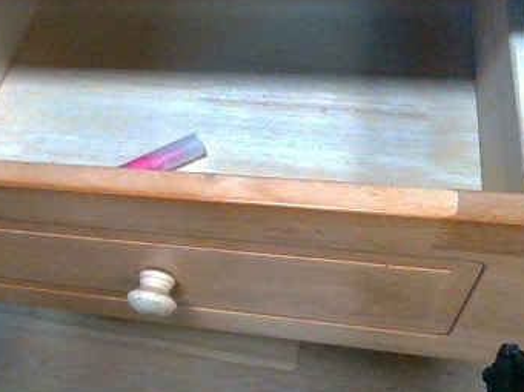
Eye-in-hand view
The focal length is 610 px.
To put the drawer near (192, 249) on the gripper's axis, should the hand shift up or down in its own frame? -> In the gripper frame, the vertical direction toward the drawer near (192, 249) is down.
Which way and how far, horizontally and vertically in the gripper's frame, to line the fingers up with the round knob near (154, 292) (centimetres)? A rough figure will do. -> In the gripper's own frame, pointing the fingers straight at the round knob near (154, 292) calls for a shift of 2cm left and 11cm down.
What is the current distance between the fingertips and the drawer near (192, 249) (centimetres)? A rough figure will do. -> Estimated at 18cm.
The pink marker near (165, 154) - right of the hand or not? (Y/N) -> N
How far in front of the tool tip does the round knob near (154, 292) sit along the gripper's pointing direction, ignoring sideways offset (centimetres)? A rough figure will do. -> Estimated 16cm.
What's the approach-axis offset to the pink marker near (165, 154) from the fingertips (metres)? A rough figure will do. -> Approx. 0.28m.
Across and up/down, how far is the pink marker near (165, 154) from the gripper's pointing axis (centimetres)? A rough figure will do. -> It's 2cm left and 9cm down in the gripper's frame.
